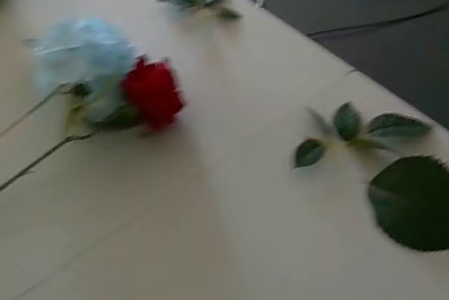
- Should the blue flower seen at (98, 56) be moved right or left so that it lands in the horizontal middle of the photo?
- right
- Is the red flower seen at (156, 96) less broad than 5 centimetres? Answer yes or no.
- no
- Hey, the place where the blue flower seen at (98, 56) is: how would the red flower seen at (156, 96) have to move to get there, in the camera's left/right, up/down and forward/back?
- 6.7 centimetres to the left / 4.6 centimetres up / 1.2 centimetres forward
